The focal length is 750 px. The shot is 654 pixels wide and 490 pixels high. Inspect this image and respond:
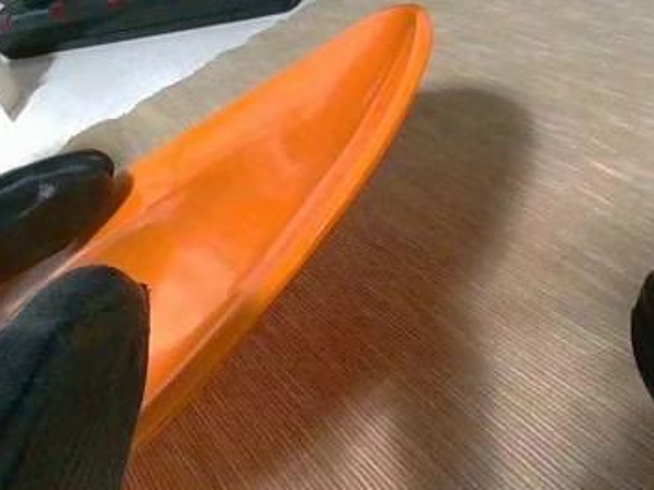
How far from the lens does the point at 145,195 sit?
302 millimetres

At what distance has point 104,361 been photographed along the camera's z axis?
0.083 meters

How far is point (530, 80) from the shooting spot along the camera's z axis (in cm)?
28.5

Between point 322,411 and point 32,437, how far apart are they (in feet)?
0.455

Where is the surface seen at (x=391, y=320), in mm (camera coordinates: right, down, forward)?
(19, 22, 215)

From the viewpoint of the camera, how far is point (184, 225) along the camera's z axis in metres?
0.254

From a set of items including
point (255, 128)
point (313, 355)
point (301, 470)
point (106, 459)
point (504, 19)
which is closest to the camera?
point (106, 459)

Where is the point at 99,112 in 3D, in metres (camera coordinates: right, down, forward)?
(-0.128, -0.075, 0.422)

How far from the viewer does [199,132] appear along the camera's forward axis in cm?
28.7

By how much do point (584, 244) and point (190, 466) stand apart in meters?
0.125

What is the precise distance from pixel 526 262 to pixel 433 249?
31mm

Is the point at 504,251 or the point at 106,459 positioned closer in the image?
the point at 106,459

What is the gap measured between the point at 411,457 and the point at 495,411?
23 mm

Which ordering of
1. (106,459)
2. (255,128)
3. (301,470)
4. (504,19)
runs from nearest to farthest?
(106,459) → (301,470) → (255,128) → (504,19)

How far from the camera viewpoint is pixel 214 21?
46.5 centimetres

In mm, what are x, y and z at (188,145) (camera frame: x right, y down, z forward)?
(-54, -39, 292)

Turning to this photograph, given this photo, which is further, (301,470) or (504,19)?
(504,19)

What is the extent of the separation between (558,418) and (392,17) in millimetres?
122

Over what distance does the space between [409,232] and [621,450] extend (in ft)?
0.334

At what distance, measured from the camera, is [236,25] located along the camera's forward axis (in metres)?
0.456

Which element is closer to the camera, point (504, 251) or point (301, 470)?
point (301, 470)

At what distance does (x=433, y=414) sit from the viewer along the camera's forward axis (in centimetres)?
18.5

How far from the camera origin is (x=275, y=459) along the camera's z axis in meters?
0.193
